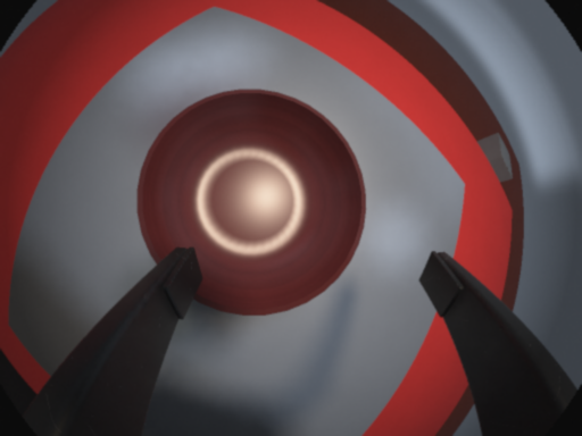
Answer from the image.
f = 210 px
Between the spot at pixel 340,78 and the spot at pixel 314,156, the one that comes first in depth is the spot at pixel 314,156.
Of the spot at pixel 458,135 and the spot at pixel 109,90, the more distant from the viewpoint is the spot at pixel 458,135.
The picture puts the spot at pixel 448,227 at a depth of 167 mm.
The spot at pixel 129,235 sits 93 mm from the camera.
